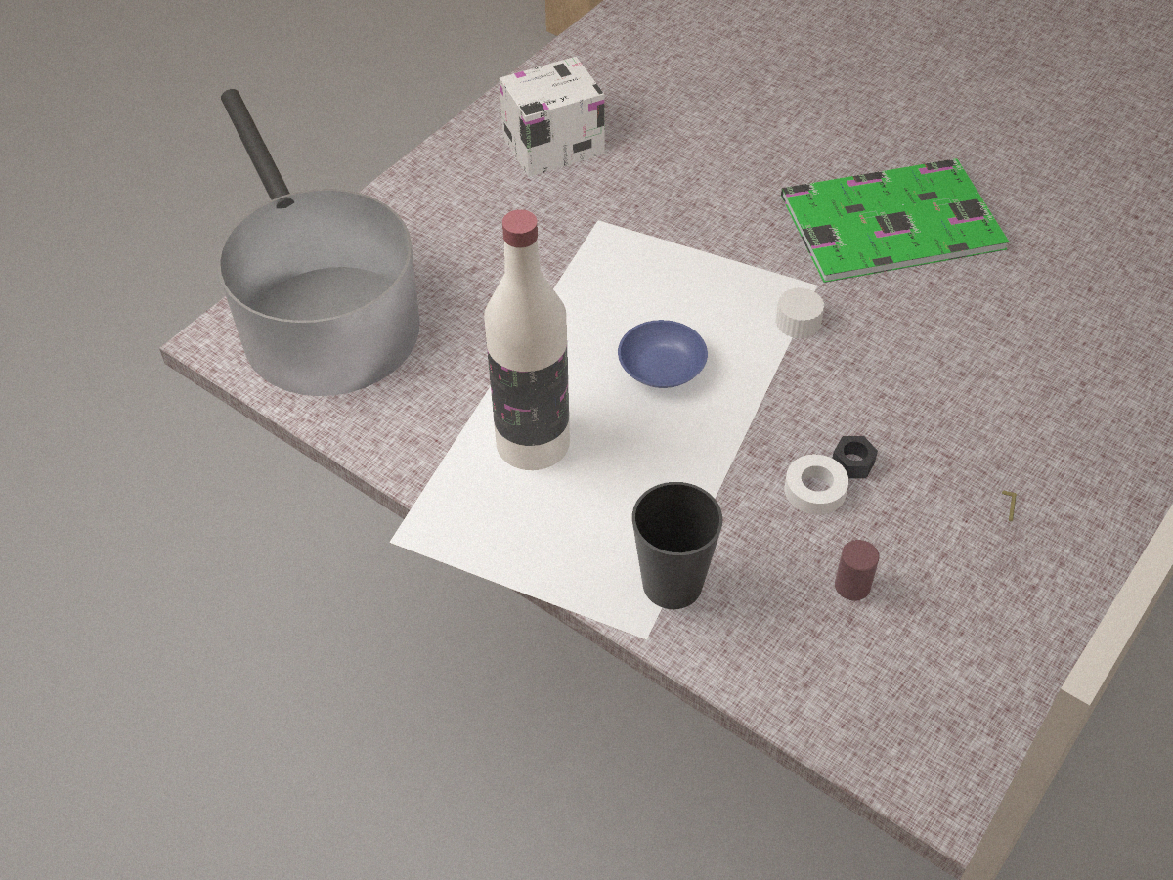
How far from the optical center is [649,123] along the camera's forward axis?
1.753 meters

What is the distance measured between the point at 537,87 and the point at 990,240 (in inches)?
21.96

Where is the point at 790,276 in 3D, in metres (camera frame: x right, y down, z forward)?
(0.231, -0.186, 1.580)

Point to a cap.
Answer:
[800, 313]

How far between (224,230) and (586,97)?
4.485 feet

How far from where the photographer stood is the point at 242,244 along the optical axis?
149.2 centimetres

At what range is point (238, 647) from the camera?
2.192 m

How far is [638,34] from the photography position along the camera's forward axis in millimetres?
1871

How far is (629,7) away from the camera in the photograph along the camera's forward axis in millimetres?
1911

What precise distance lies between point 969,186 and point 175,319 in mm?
1583

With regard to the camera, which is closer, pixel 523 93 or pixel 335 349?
pixel 335 349

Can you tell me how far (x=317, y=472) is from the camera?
94.86 inches

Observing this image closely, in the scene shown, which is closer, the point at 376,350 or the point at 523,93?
the point at 376,350

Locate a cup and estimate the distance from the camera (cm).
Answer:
(675, 530), 130.4 cm

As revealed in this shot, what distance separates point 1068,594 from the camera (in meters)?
1.310

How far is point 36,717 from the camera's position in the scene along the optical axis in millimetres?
2119

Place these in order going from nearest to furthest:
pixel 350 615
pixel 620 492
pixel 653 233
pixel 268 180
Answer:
pixel 620 492, pixel 268 180, pixel 653 233, pixel 350 615

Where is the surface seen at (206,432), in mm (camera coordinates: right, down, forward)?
(-673, -13, 2468)

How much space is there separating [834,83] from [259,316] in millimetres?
837
